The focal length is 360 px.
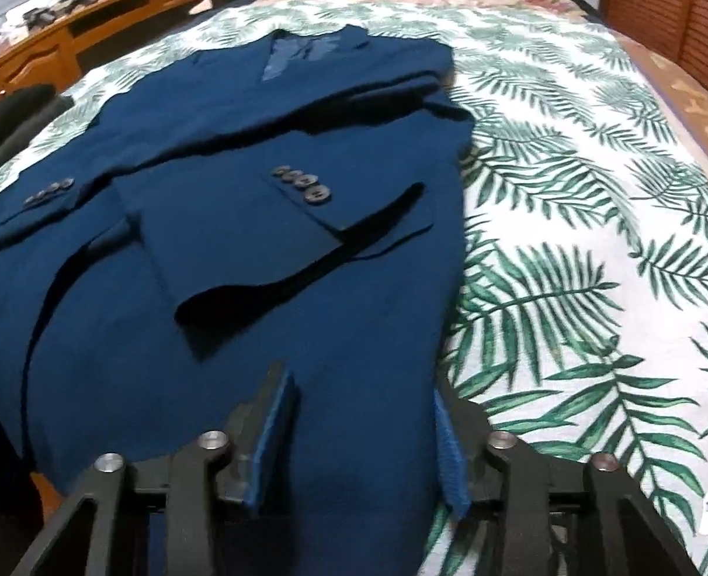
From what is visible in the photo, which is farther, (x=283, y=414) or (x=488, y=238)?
(x=488, y=238)

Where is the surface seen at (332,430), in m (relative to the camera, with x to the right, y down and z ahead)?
(-0.007, 0.044, 0.104)

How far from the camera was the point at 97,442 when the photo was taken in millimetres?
105

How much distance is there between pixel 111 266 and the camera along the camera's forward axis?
0.169m

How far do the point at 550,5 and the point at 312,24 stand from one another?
1.086 m

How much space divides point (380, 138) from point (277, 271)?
0.463 ft

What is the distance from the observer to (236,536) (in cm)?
8.4

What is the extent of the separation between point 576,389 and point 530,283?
0.052 m

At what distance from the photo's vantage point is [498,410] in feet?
0.357

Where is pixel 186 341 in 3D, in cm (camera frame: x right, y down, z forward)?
(-7.0, 2.2, 13.7)

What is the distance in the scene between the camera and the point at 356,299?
142 millimetres

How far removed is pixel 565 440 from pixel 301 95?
0.307m

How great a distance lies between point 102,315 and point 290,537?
13.5 cm

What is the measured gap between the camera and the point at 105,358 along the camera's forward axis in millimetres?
130

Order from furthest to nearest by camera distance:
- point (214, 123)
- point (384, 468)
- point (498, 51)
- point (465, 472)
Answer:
1. point (498, 51)
2. point (214, 123)
3. point (384, 468)
4. point (465, 472)

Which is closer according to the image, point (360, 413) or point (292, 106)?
point (360, 413)

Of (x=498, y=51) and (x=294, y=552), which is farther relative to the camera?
(x=498, y=51)

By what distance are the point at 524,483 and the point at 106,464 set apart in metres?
0.094

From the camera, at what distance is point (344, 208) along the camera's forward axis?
0.167 metres

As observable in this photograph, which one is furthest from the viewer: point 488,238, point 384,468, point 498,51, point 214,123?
point 498,51

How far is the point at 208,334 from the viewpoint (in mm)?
138

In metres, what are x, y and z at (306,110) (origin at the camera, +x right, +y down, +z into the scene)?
(-0.037, -0.138, 0.254)

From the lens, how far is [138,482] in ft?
0.210
